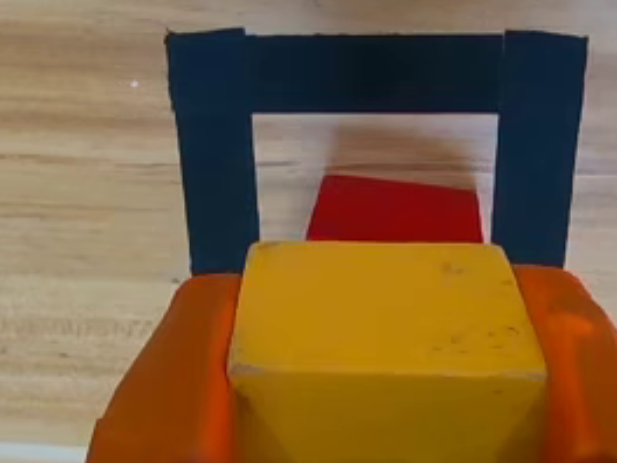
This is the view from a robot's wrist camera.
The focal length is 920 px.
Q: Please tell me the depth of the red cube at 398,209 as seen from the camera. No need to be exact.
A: 0.23 m
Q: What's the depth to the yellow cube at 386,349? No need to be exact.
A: 0.12 m
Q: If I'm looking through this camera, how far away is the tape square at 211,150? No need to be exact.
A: 0.24 m
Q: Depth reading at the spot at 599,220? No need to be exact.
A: 0.24 m
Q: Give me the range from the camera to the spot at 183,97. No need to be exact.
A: 0.24 m
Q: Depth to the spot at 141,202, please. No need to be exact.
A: 0.25 m
